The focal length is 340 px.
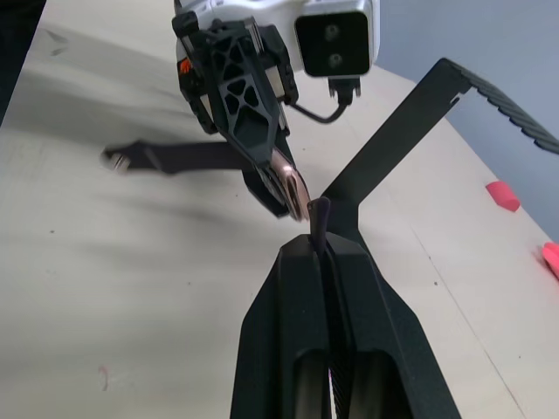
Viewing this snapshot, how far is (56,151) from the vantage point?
0.739 feet

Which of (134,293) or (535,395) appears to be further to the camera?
(535,395)

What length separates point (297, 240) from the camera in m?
0.089

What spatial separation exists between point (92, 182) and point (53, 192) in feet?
0.078

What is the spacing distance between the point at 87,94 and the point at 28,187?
11.0 cm

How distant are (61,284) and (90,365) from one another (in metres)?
0.045

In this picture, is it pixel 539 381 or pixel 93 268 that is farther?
pixel 539 381

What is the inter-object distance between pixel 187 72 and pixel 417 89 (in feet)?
0.505

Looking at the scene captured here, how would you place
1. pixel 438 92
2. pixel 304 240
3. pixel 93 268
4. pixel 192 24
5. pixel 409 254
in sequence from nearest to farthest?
pixel 304 240, pixel 192 24, pixel 93 268, pixel 438 92, pixel 409 254

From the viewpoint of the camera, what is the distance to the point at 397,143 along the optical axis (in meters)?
0.272

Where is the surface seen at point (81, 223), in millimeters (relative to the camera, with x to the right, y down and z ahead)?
(-118, 9, 202)

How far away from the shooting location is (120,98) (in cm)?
29.2

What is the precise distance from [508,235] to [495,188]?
11.7cm

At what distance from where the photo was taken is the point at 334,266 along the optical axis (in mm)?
74

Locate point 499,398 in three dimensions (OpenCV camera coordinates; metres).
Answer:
(0.181, 0.156, 0.281)

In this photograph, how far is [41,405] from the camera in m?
0.142

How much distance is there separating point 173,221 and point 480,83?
222mm

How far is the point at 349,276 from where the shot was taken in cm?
7.0

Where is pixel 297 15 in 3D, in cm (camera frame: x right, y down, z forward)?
(0.9, -10.0, 17.6)

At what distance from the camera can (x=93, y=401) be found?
152 mm

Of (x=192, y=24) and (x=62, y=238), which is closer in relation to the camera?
(x=192, y=24)

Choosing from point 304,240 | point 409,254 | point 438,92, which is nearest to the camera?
point 304,240

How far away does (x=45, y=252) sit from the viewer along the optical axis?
0.182m
